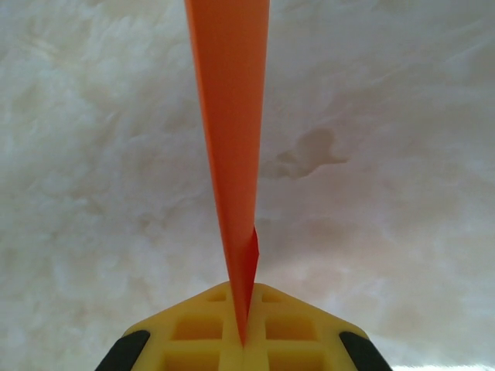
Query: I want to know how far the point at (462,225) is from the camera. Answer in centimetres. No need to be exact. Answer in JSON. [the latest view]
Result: {"result_cm": 16}
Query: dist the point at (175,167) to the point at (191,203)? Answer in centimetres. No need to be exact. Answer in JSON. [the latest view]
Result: {"result_cm": 3}
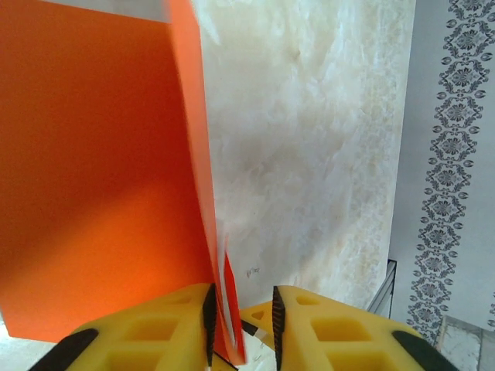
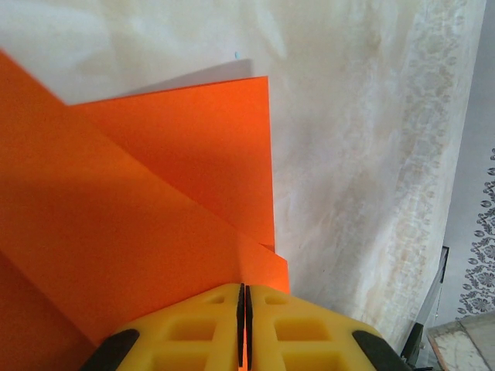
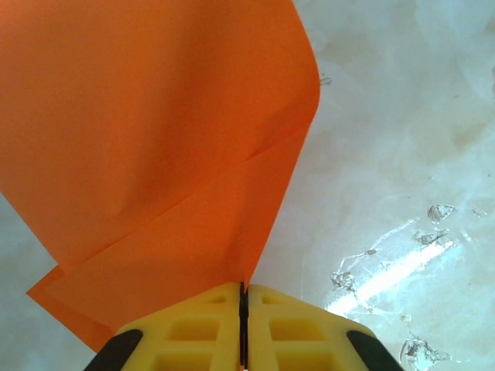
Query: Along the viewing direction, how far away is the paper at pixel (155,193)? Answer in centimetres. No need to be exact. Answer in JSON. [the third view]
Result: {"result_cm": 7}
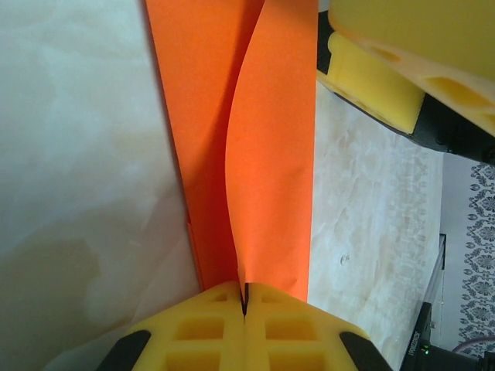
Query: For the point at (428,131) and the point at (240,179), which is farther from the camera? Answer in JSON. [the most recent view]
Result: {"result": "point at (428,131)"}
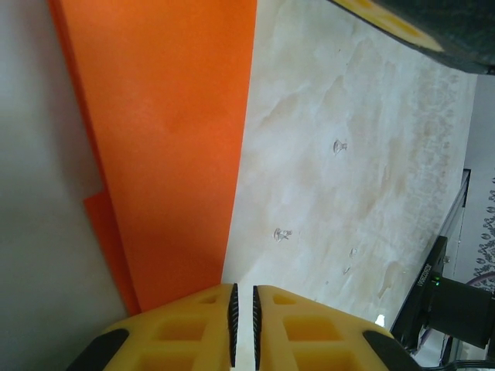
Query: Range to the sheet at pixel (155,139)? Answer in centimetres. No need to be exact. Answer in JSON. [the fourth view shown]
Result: {"result_cm": 12}
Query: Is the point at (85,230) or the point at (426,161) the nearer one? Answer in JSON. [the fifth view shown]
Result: {"result": "point at (85,230)"}
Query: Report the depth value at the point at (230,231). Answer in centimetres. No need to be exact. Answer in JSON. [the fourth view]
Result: {"result_cm": 12}
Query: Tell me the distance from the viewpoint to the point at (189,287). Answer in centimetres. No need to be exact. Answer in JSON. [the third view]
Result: {"result_cm": 8}
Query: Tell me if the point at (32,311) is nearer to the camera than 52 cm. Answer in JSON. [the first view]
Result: {"result": true}
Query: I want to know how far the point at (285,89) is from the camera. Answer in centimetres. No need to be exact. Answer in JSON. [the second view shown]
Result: {"result_cm": 21}
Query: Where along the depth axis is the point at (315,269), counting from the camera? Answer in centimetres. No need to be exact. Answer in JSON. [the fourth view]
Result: {"result_cm": 12}
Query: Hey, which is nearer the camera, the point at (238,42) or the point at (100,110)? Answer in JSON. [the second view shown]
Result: {"result": "point at (100,110)"}
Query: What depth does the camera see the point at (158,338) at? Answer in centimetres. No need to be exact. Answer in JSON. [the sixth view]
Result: {"result_cm": 7}
